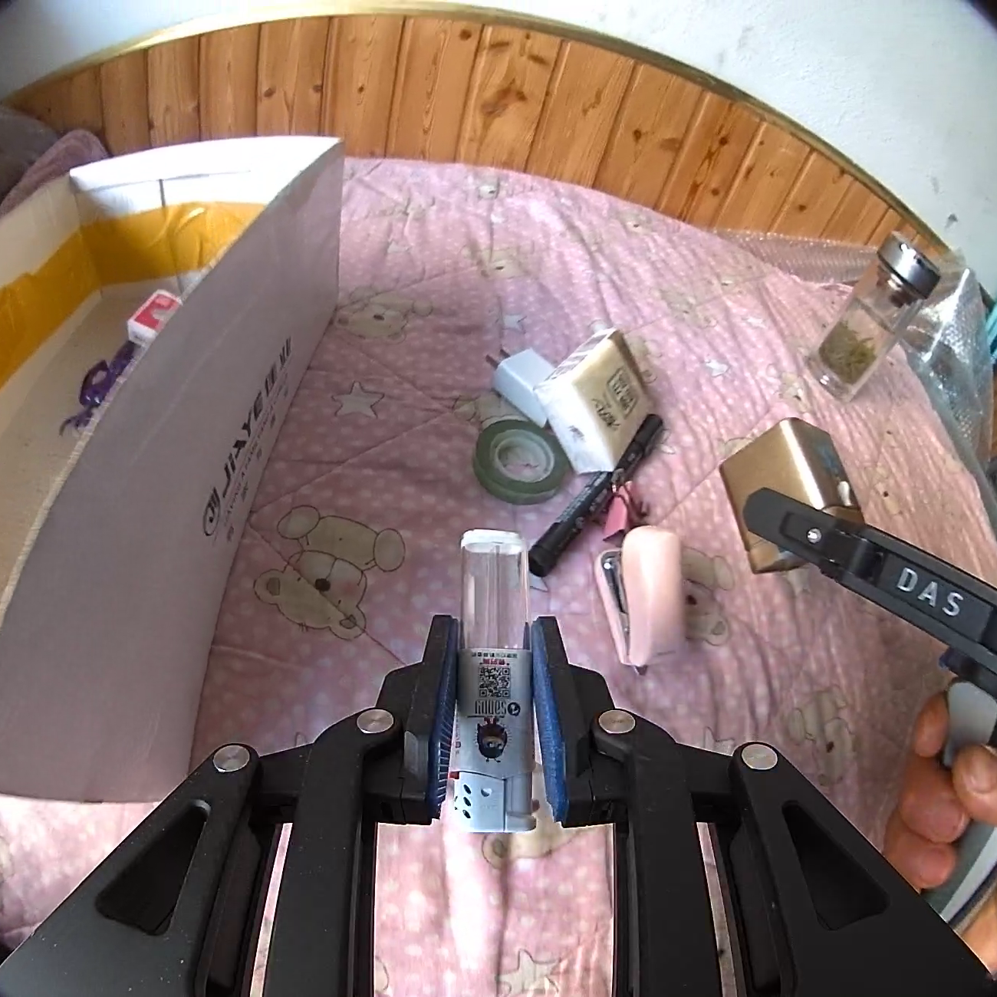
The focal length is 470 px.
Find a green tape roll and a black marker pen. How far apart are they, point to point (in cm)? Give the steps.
Green tape roll: pixel (520, 462), depth ≈ 24.7 cm
Black marker pen: pixel (597, 499), depth ≈ 22.9 cm
Difference in the image plane ≈ 4.2 cm
Depth difference = 24.7 - 22.9 = 1.8 cm
Distance = √(difference in the image plane² + depth difference²) = √(4.2² + 1.8²) = 4.6 cm
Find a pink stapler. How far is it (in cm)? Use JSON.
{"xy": [643, 595], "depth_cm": 18.6}
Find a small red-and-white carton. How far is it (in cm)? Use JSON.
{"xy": [152, 317], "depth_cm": 21.5}
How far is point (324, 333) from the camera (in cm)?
27.2
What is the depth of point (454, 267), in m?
0.341
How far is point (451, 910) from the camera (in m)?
0.129
